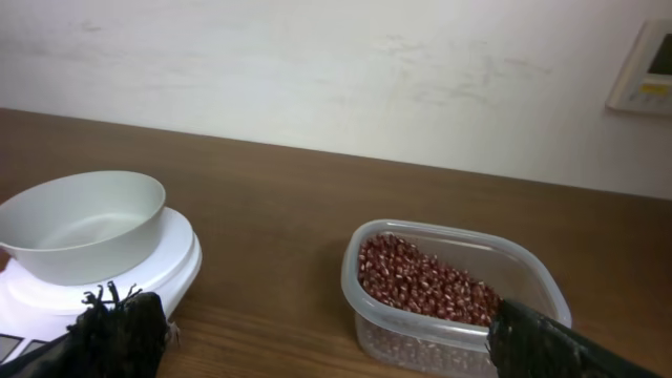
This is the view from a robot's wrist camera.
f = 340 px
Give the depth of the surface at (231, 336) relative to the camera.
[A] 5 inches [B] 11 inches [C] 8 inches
B
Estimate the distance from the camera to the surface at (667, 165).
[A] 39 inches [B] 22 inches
B
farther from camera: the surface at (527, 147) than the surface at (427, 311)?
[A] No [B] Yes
B
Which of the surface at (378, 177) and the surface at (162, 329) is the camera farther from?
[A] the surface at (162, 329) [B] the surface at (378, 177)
B
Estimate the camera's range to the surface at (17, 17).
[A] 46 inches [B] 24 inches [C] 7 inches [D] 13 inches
B
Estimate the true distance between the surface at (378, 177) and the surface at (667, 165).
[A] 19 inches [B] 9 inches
A
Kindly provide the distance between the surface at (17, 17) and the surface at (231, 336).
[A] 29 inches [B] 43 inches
A
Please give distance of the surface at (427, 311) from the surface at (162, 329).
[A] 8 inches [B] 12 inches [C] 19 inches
A
